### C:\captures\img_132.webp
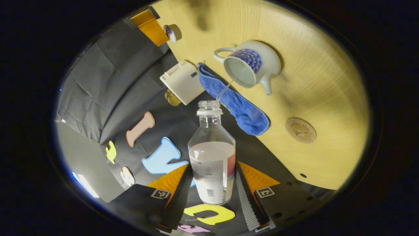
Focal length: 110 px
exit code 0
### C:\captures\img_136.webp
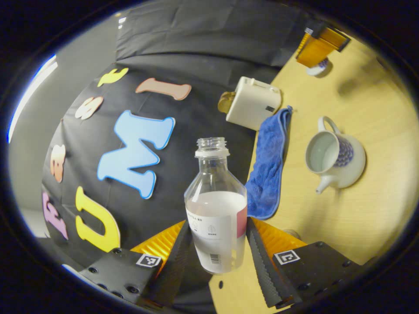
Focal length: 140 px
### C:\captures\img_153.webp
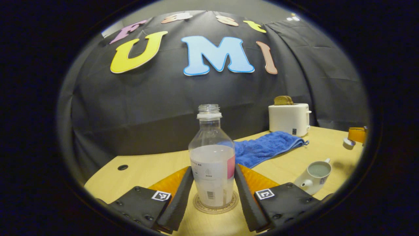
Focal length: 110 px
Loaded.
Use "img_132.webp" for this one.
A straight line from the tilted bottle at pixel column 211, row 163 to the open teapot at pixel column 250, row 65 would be 5 inches long.
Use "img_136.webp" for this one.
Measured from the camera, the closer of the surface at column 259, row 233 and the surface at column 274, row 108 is the surface at column 259, row 233.
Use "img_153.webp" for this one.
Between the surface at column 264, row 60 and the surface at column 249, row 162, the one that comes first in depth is the surface at column 249, row 162.
